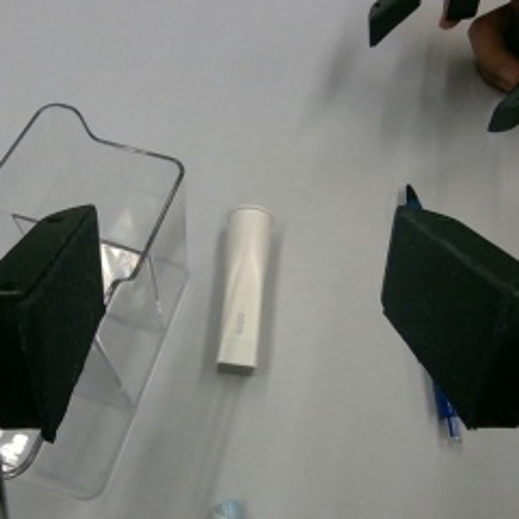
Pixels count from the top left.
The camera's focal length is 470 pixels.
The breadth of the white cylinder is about 2 cm.
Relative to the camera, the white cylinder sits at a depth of 25 cm.
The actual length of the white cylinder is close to 9 cm.
